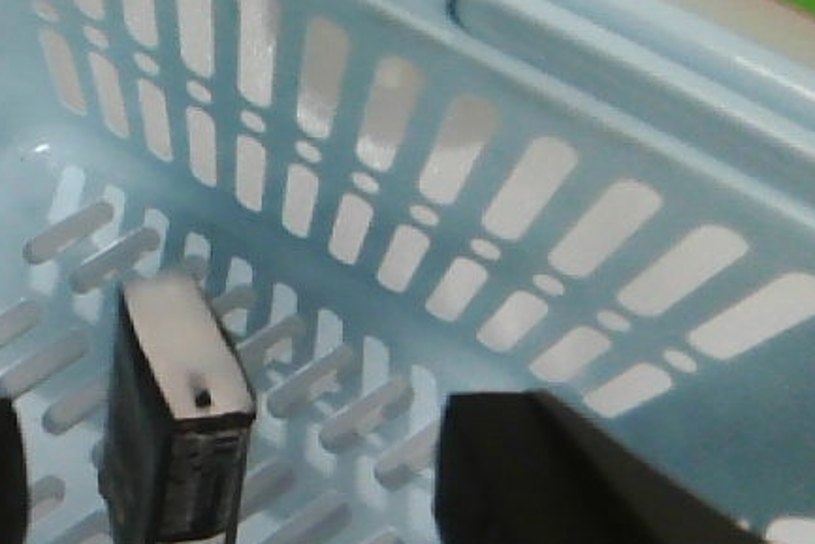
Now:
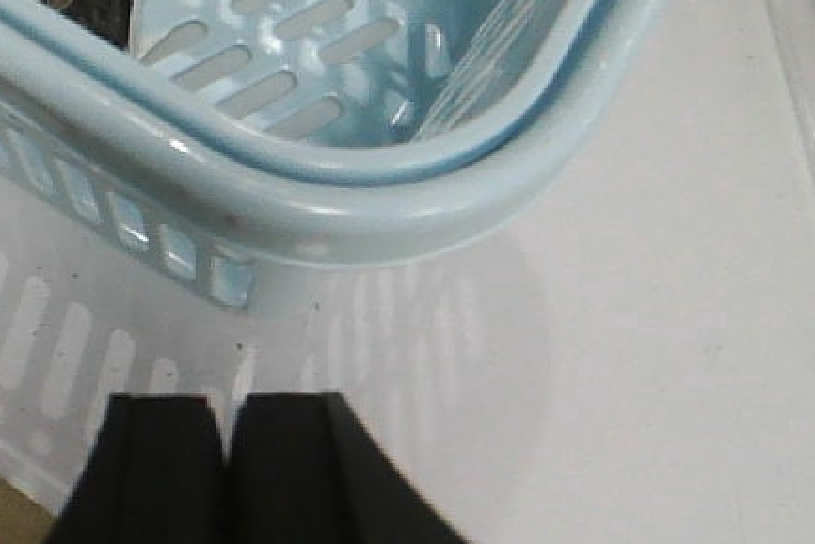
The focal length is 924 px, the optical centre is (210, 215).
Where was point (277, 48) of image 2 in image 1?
[379, 499]
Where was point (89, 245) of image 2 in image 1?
out of view
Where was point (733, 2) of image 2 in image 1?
out of view
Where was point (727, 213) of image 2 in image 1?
out of view
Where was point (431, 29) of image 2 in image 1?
hidden
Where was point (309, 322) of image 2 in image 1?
out of view
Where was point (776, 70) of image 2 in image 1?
out of view
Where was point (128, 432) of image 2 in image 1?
on the gripper
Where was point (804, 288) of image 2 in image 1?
out of view
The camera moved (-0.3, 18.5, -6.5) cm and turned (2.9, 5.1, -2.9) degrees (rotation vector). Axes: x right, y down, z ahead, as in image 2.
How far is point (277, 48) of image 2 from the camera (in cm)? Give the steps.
Match in image 1: (379, 499)
Lens distortion: small
Corrected for the turn = (379, 499) rotated by (-2.9, -5.1, 2.9) degrees = (282, 554)
Shift in y = 554 - 48 = 506 px
Pixels from centre = 554 - 215 = 339 px
Depth = (focal length * move down - pixels from centre * move ahead) / shift = (924 * 18.5 - 339 * (-6.5)) / 506 = (17094 - (-2203.5)) / 506 = 19297.5 / 506 = 38.1 cm
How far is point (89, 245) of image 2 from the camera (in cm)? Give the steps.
Match in image 1: out of view, so can't triangulate
Depth ≈ 35.5 cm
